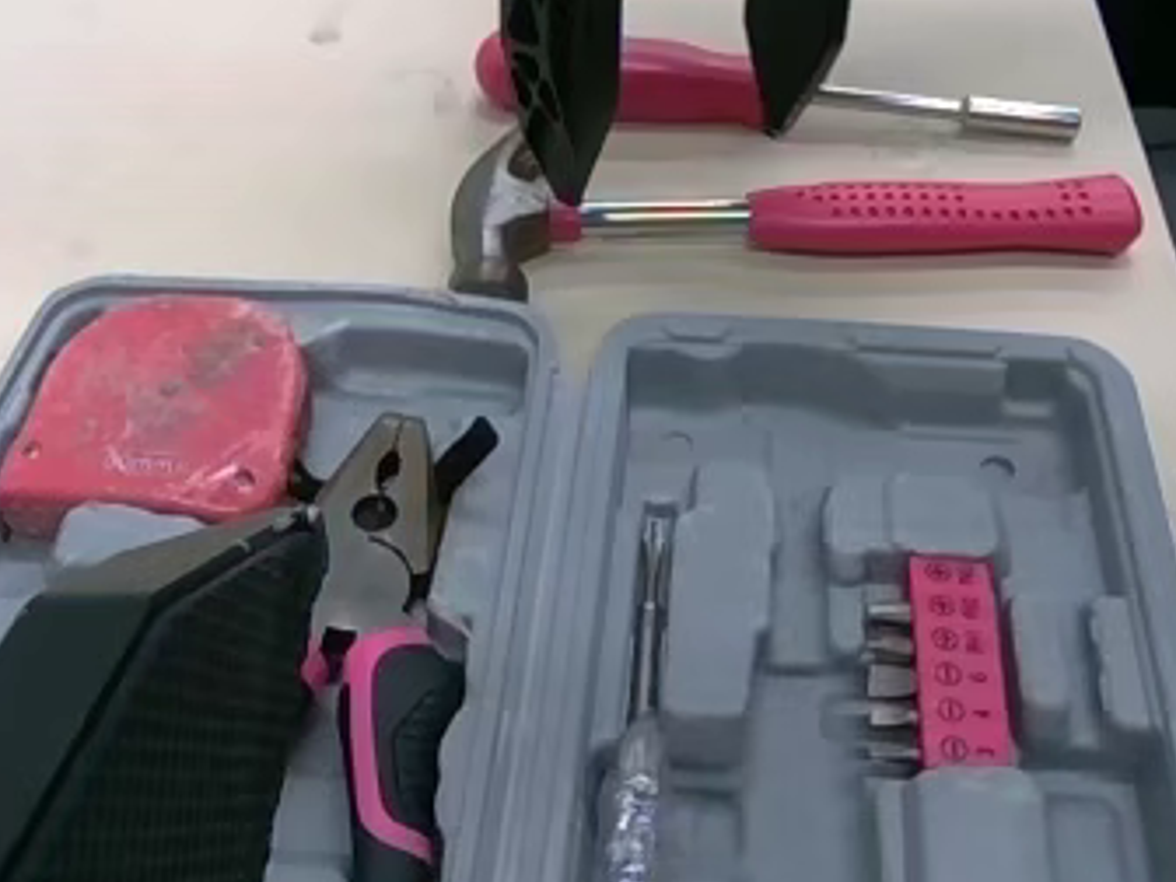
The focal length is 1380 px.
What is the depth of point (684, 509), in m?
0.275
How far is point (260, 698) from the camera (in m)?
0.088
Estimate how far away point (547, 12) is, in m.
0.292
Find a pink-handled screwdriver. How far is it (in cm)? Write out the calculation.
Pixel: (852, 218)
Edge pixels: (551, 215), (1139, 215)
Size in the image = 1139 - 551 = 588 px
Real size ≈ 14.7 cm
Depth = focal length * real size / size in the image = 1380 * 14.7 / 588 = 34.5 cm
